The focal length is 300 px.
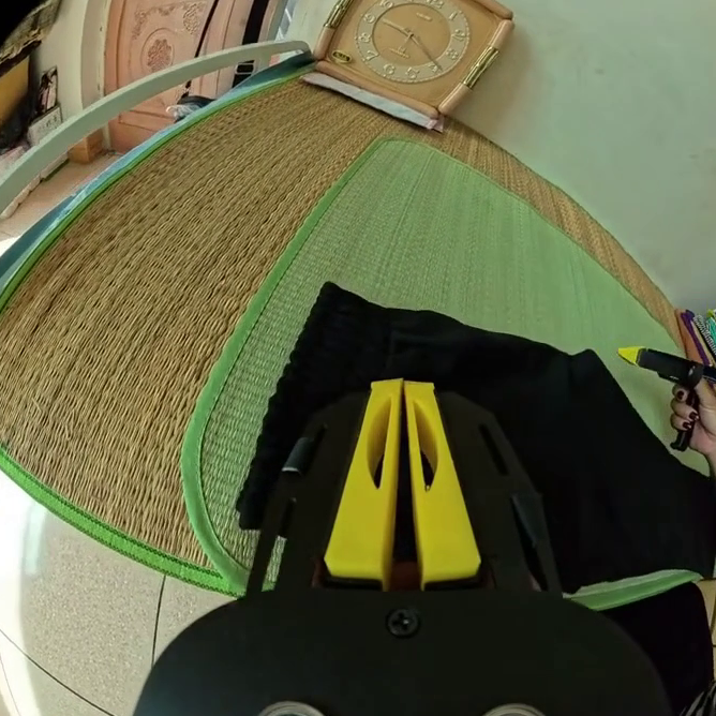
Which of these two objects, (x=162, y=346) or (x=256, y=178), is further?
(x=256, y=178)

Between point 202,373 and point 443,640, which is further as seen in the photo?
point 202,373

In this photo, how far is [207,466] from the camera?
9.34 inches

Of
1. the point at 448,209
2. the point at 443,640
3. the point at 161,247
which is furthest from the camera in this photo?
the point at 448,209

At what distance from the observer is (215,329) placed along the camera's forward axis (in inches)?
11.85

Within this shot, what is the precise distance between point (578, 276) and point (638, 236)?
667 millimetres

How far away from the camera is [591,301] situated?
581 millimetres

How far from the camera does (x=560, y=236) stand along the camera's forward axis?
0.669 m

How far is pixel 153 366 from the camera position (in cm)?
26.5

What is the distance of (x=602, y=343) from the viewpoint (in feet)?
1.727

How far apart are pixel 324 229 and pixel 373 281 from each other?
4.17 inches

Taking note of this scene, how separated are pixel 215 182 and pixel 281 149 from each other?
5.95 inches

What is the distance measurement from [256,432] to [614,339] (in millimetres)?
774

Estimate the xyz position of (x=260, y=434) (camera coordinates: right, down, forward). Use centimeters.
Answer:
(-8.8, 6.6, 25.9)

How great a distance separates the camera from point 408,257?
0.432m

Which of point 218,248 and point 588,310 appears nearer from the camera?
point 218,248

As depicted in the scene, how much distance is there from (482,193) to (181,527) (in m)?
0.795

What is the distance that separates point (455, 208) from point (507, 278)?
0.582ft

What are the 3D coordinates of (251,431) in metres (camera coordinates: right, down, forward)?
(-0.099, 0.064, 0.263)

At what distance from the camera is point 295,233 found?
0.394m

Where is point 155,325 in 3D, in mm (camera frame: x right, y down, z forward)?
(-213, -39, 283)

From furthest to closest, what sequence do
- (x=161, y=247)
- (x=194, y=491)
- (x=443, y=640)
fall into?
(x=161, y=247), (x=194, y=491), (x=443, y=640)

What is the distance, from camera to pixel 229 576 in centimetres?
19.6
